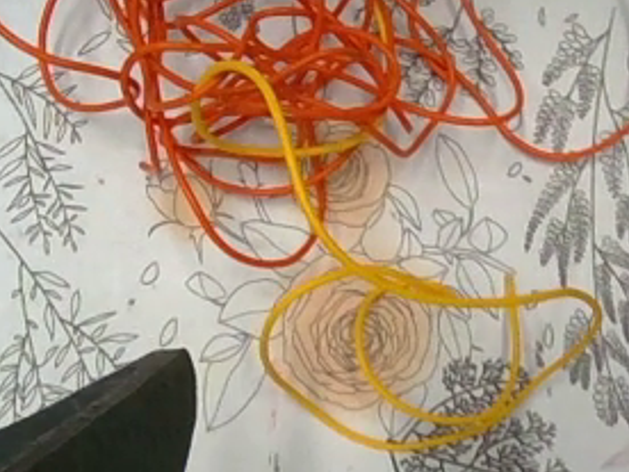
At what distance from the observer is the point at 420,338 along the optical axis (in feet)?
0.753

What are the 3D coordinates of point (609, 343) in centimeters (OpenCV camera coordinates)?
(7.8, 2.8, 22.6)

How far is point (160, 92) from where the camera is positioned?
0.781 feet

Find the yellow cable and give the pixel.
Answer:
(425,359)

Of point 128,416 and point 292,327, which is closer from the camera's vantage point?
point 128,416

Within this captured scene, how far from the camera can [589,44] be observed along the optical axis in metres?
0.234

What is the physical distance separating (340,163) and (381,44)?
3.1 centimetres

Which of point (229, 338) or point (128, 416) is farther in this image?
point (229, 338)

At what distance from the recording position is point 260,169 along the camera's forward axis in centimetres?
23.5

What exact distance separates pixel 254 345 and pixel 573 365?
83 mm

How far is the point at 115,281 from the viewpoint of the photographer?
0.771 feet

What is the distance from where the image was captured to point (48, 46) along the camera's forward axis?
24.2 cm

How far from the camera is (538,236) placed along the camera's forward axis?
0.230 meters

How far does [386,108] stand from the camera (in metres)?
0.219

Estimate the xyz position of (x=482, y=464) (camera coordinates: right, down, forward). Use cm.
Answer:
(4.3, 5.9, 22.6)

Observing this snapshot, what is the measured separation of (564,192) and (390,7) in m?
0.067

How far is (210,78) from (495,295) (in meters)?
0.089

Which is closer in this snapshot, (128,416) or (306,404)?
(128,416)
